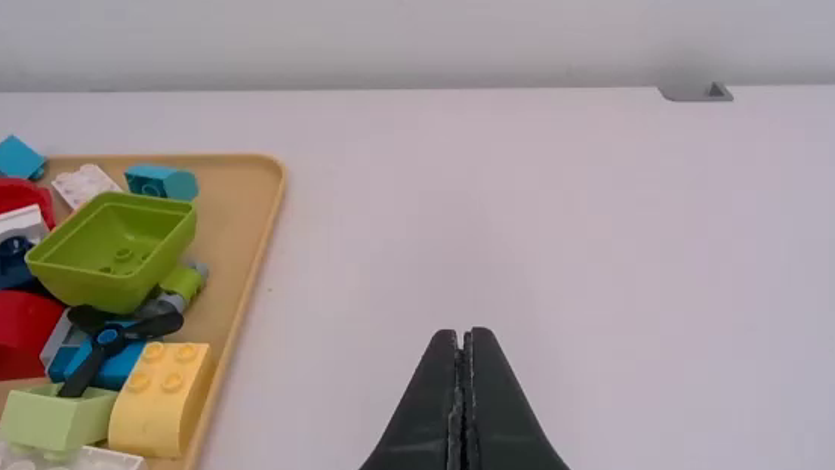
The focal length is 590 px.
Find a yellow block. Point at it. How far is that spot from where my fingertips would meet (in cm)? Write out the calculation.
Where the fingertips would meet: pixel (458, 361), depth ≈ 9.5 cm
Yellow block: pixel (162, 401), depth ≈ 26.6 cm
Ahead = object depth - fingertip depth = 26.6 - 9.5 = 17.1 cm
Right of the fingertips ≈ -13.4 cm
Down from the fingertips ≈ 8.1 cm
Total distance = √(ahead² + right² + down²) = √(17.1² + (-13.4)² + 8.1²) = 23.2 cm
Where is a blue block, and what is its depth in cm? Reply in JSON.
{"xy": [127, 366], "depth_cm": 28.1}
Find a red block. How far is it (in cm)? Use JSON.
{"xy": [12, 336], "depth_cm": 28.7}
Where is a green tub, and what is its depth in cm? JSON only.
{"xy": [118, 251], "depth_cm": 33.6}
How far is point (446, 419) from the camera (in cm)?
6.5
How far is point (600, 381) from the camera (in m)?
0.300
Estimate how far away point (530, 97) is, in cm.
54.5
